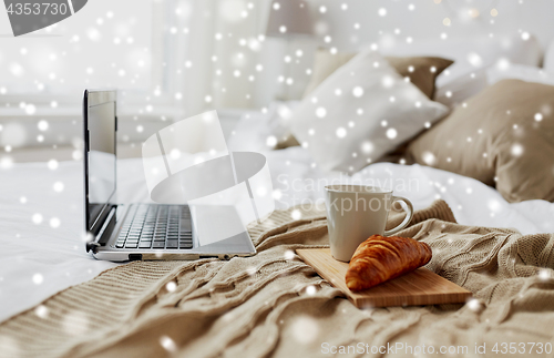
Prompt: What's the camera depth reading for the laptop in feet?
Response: 3.8 feet

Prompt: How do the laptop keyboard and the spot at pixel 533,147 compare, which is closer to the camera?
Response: the laptop keyboard

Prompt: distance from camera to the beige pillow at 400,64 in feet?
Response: 6.1 feet

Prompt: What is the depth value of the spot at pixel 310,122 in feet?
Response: 5.9 feet

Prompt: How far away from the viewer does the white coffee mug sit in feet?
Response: 3.0 feet

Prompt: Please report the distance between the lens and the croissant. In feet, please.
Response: 2.8 feet

